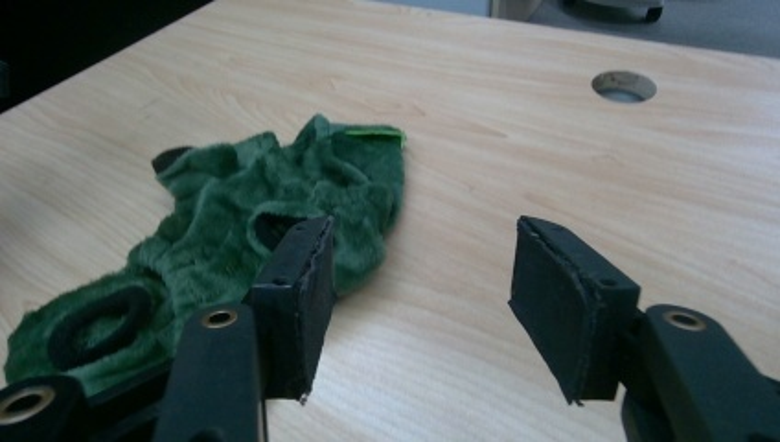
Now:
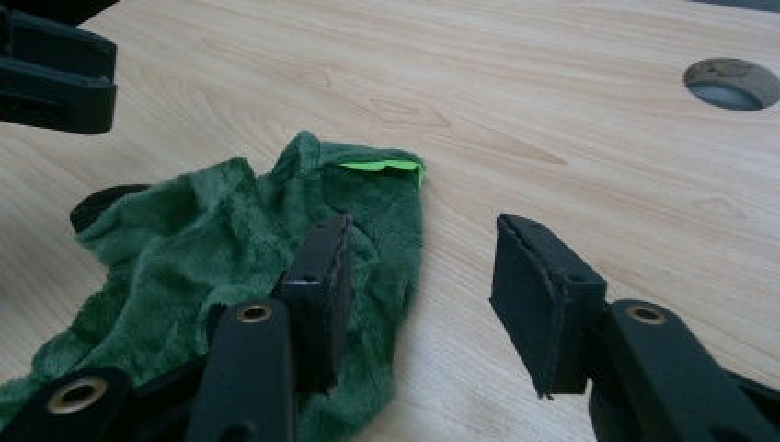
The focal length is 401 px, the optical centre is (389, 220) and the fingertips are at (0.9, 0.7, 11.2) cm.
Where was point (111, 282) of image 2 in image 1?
[179, 209]
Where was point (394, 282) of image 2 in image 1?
[385, 195]
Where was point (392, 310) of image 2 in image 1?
[383, 210]
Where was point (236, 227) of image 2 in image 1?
[269, 176]
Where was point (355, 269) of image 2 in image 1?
[358, 188]
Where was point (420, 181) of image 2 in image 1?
[401, 145]
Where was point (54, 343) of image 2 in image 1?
[145, 242]
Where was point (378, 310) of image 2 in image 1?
[374, 207]
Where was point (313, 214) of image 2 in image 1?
[326, 162]
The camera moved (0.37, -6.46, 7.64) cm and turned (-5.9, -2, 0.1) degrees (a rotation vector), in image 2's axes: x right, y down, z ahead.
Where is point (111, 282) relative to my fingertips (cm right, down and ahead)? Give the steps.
In image 1: (179, 209)
Lens distortion: small
Without the rotation = (179, 209) rotated by (5.9, 2, -0.1) degrees = (195, 168)
Disparity in y = 168 − 282 = -114 px
Pixels from centre = 168 − 220 = -52 px
Depth = (focal length × move down − pixels from centre × move ahead) ÷ disparity = (401 × (-6.46) − (-52) × 7.64) ÷ (-114) = (-2590.46 − (-397.28)) ÷ (-114) = -2193.18 ÷ (-114) = 19.2 cm
Right of the camera = (x − centre x) × depth ÷ focal length = (111 − 389) × 19.2 ÷ 401 = -13.3 cm
Down from the camera = (y − centre y) × depth ÷ focal length = (282 − 220) × 19.2 ÷ 401 = 3.0 cm
From the fingertips = (right, down, depth) − fingertips = (-13.3, 3.0, 19.2) − (0.9, 0.7, 11.2) = (-14.2, 2.3, 8.0) cm
If I closed now, would that point be between the fingertips? no
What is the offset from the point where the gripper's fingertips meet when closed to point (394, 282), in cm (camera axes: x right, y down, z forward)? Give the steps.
In image 1: (385, 195)
Lens distortion: small
Without the rotation = (385, 195) rotated by (5.9, 2, -0.1) degrees = (399, 153)
Disparity in y = 153 − 282 = -129 px
Pixels from centre = 153 − 220 = -67 px
Depth = (focal length × move down − pixels from centre × move ahead) ÷ disparity = (401 × (-6.46) − (-67) × 7.64) ÷ (-129) = (-2590.46 − (-511.88)) ÷ (-129) = -2078.58 ÷ (-129) = 16.1 cm
Right of the camera = (x − centre x) × depth ÷ focal length = (394 − 389) × 16.1 ÷ 401 = 0.2 cm
Down from the camera = (y − centre y) × depth ÷ focal length = (282 − 220) × 16.1 ÷ 401 = 2.5 cm
From the fingertips = (right, down, depth) − fingertips = (0.2, 2.5, 16.1) − (0.9, 0.7, 11.2) = (-0.7, 1.8, 4.9) cm
If I closed now, would that point be between the fingertips? no
